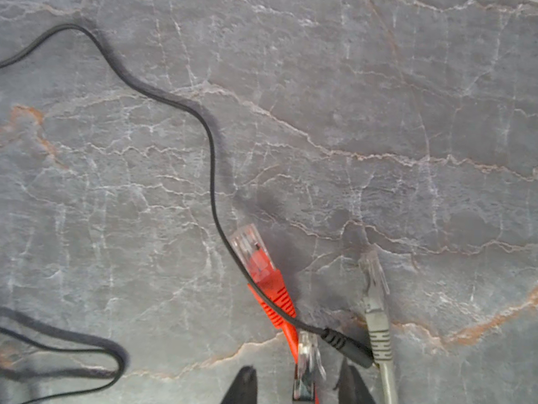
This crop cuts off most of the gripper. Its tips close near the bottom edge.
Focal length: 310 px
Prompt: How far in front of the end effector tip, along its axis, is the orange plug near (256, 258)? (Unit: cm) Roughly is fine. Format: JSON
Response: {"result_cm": 5}

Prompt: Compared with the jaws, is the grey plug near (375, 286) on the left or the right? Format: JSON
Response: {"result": "right"}

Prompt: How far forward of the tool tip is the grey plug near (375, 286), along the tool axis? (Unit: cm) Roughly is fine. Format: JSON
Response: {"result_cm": 5}

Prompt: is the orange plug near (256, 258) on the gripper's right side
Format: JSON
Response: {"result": false}

